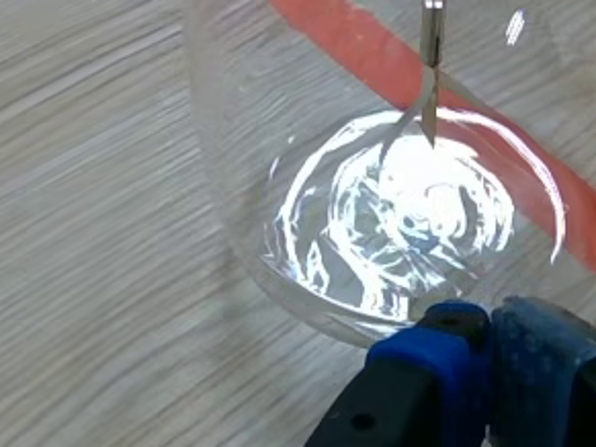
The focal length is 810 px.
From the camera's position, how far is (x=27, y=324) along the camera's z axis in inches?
7.42

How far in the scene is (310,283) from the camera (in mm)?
175

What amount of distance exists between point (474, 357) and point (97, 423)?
9.2 cm

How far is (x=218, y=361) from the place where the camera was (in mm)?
177

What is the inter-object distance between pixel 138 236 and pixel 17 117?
0.056 metres

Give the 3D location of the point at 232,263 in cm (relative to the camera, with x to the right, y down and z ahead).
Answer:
(-1.5, 1.0, 19.3)

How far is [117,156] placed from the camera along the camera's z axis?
21.8 cm

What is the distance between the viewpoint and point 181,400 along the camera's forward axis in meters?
0.172

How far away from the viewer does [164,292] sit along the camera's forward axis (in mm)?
190

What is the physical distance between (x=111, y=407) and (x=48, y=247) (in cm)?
4.8

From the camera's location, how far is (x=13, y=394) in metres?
0.177

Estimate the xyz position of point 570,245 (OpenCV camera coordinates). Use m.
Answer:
(0.060, 0.005, 0.172)

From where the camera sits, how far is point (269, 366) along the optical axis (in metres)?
0.175

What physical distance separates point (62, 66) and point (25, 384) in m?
0.101

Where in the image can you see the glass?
(412, 97)
